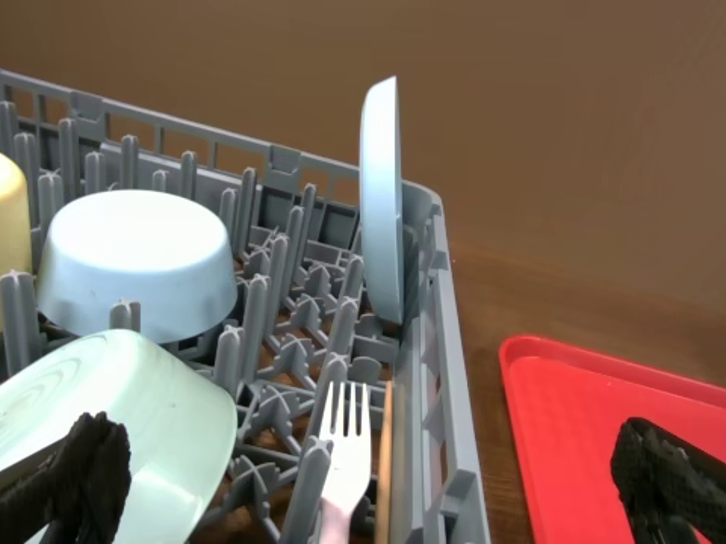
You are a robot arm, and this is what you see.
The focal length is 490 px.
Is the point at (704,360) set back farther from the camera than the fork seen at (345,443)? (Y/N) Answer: Y.
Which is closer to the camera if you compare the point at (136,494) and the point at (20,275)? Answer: The point at (136,494).
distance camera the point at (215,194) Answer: 476mm.
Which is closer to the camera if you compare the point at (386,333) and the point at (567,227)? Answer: The point at (386,333).
